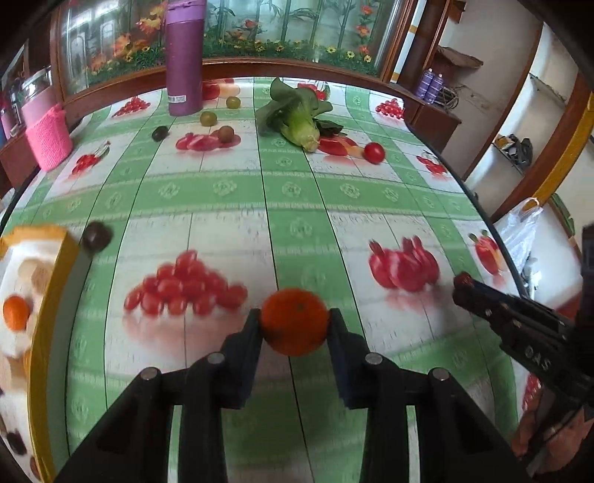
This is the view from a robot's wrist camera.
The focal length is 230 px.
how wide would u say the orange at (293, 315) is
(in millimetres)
32
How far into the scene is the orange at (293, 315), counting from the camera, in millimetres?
100
